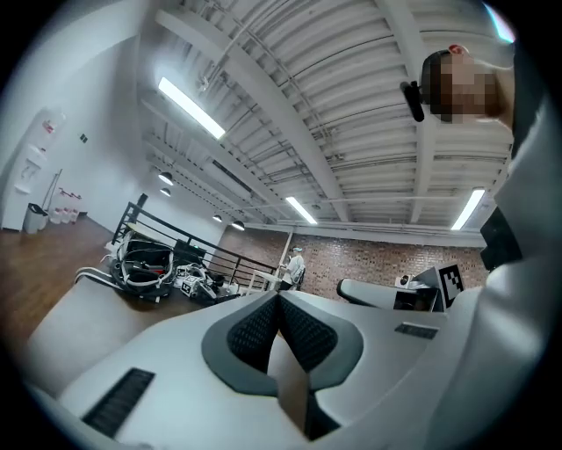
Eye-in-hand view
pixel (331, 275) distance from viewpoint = 324.6 centimeters
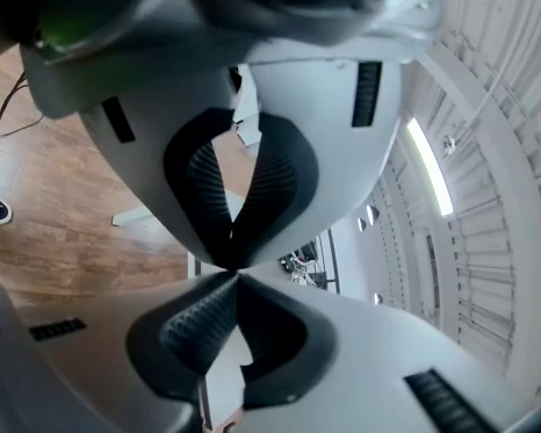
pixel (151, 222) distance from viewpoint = 102.9 centimeters
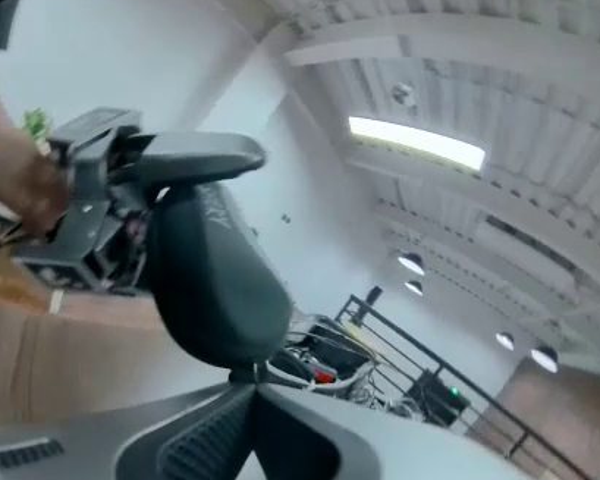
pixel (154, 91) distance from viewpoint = 151.3 centimeters
